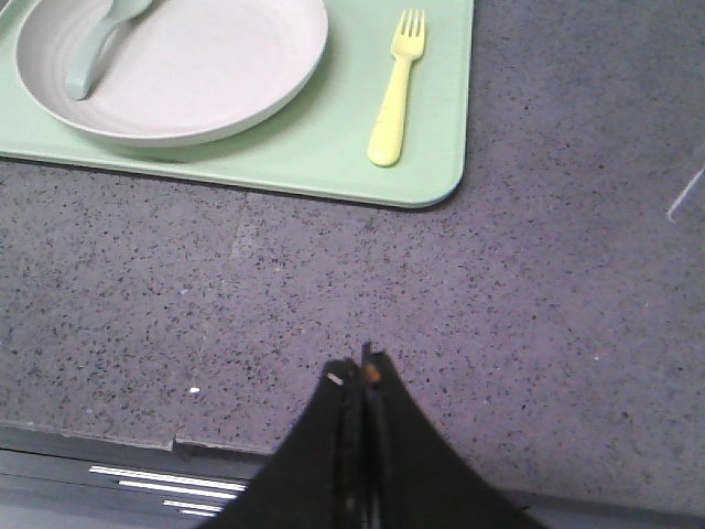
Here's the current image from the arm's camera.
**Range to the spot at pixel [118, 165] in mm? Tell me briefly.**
356 mm from the camera.

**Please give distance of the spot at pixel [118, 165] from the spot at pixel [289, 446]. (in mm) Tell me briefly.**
Close to 321 mm.

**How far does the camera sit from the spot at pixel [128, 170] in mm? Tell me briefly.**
Somewhere near 358 mm.

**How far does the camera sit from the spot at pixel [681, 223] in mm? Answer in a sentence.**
I'd say 350 mm.

